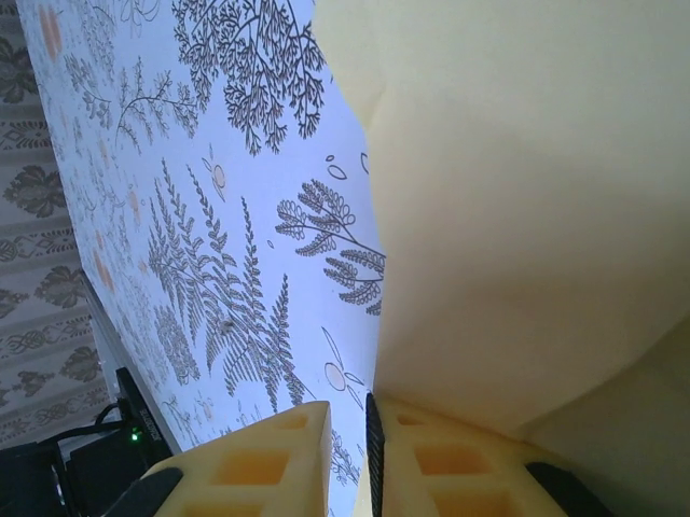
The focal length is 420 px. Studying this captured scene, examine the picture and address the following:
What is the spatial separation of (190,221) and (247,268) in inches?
1.86

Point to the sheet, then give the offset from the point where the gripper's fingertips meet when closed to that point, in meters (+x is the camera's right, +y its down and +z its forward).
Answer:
[539,214], offset (0.025, -0.042, -0.036)

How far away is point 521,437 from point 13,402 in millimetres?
774

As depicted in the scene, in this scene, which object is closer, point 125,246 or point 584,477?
point 584,477

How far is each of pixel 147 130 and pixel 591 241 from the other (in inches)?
7.31

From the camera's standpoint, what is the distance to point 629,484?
0.058 metres

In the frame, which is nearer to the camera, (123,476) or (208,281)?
(208,281)

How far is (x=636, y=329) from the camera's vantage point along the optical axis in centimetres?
5.2

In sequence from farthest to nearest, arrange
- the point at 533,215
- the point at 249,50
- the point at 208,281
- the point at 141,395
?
the point at 141,395 > the point at 208,281 > the point at 249,50 > the point at 533,215

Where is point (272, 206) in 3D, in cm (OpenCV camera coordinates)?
(-2.1, -1.4, 11.4)

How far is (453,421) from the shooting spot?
77 millimetres

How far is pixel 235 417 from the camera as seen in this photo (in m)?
0.190

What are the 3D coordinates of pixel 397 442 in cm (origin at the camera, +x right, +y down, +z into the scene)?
(0.8, 3.0, 6.9)

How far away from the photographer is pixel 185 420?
275 mm

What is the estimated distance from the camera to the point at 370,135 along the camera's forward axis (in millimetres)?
77

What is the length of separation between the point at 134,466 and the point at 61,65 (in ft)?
1.079

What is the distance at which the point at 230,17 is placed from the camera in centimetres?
10.7

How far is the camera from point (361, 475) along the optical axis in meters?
0.112
